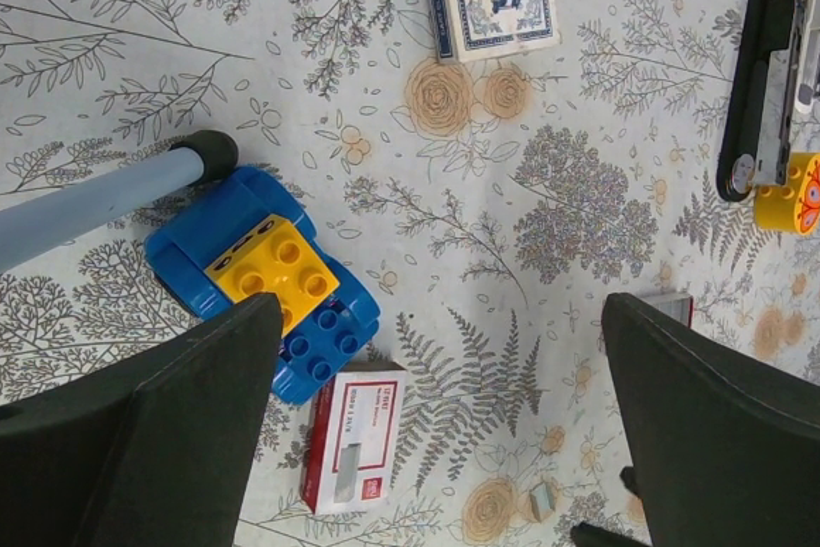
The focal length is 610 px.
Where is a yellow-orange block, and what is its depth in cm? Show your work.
Location: (269, 263)
Opposite edges: (240, 239), (307, 314)
Span in pixels = sqrt((307 - 240)^2 + (314 - 239)^2) = 101 px
True span: about 3.5 cm
Depth = focal length * true span / span in pixels = 610 * 3.5 / 101 = 21.1 cm
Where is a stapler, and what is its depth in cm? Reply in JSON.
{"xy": [806, 6], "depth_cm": 42.1}
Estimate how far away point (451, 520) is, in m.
0.338
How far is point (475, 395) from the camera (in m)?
0.337
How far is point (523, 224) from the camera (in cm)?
34.1
